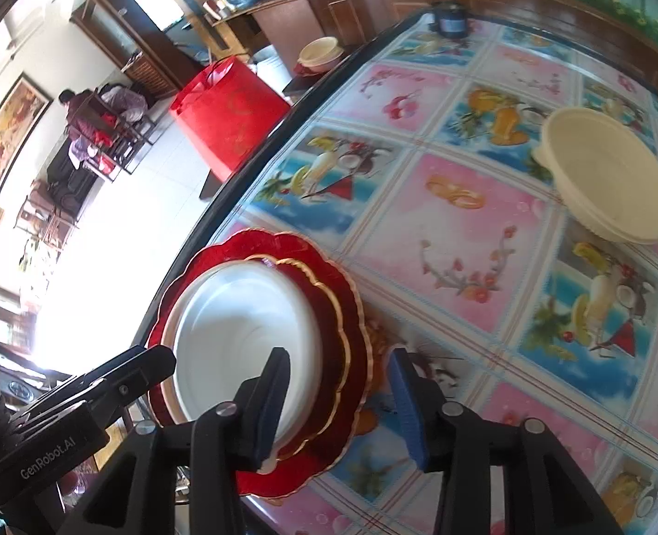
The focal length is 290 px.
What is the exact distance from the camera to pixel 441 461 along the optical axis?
0.060 meters

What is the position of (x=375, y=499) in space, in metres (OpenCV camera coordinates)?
(0.032, 0.162, 0.149)

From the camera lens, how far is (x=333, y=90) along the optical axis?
33.3cm

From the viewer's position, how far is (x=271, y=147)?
321mm

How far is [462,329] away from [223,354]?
18.5 centimetres

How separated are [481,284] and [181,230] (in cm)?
167.6

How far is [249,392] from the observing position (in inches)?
3.48

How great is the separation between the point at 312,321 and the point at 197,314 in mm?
107

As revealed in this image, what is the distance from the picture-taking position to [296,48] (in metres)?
1.184

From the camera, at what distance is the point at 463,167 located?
0.733 ft

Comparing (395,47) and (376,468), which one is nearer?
(376,468)

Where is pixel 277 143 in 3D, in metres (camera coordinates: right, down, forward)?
(-0.063, -0.150, 0.320)

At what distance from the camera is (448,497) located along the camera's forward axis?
0.043 meters

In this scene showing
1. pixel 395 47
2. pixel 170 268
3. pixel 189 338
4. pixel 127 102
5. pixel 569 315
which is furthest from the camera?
pixel 127 102

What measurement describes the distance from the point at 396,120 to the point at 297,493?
36.0 cm

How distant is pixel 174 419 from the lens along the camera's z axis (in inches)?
6.55

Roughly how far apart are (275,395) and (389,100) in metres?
0.324

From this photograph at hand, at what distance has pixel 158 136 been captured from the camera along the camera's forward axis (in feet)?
7.671

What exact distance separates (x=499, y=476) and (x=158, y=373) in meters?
0.220

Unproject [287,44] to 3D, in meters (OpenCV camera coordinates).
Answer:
(-0.233, -1.202, 1.180)

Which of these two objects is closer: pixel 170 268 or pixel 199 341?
pixel 199 341

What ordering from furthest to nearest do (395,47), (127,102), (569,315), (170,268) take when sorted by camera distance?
1. (127,102)
2. (395,47)
3. (170,268)
4. (569,315)

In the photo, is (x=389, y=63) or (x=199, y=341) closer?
(x=199, y=341)
